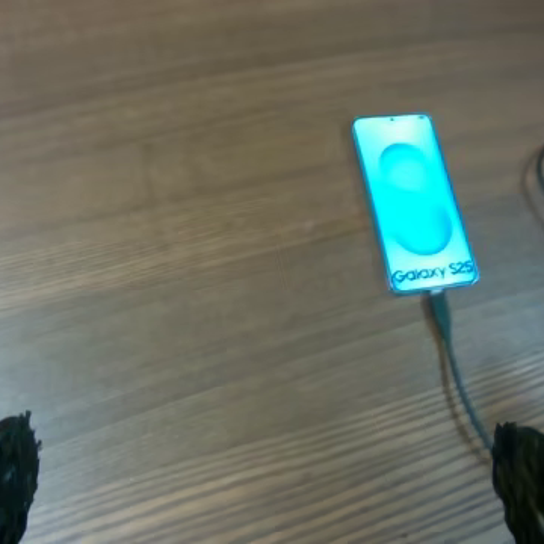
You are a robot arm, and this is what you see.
**How far would the fingers have to move in a straight line to touch the phone at (428, 256)? A rough figure will do.**
30cm

